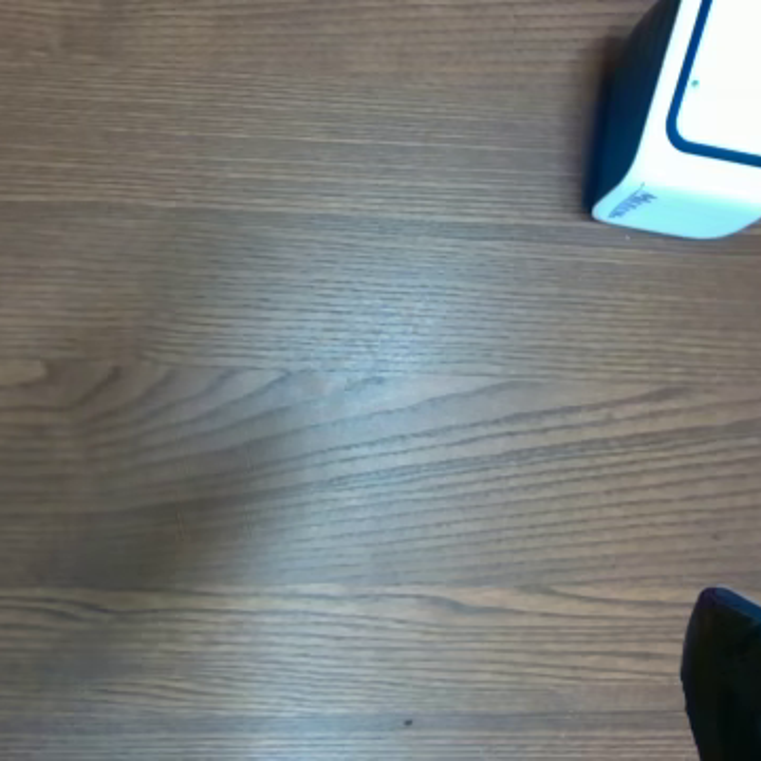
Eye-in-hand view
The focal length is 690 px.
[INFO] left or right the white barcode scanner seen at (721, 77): Right
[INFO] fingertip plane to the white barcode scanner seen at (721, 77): 11.9 in
